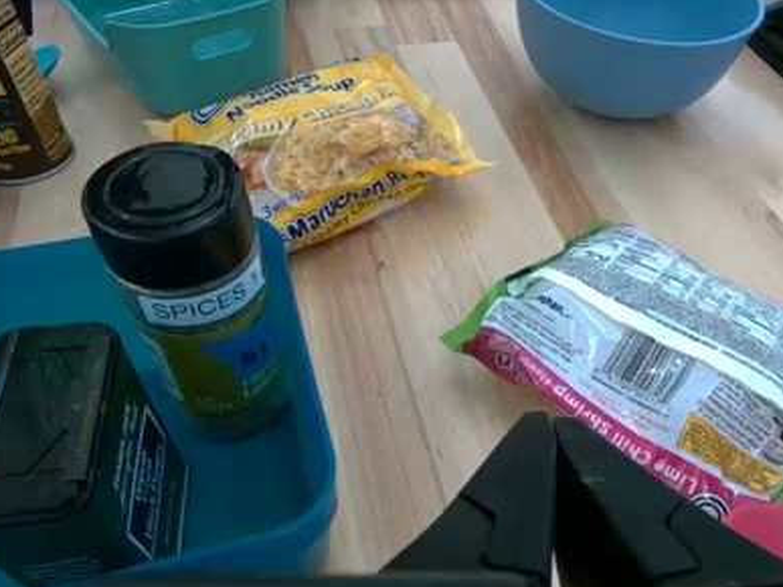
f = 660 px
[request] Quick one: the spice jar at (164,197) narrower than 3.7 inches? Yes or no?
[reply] Yes
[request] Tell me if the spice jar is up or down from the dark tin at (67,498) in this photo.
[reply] up
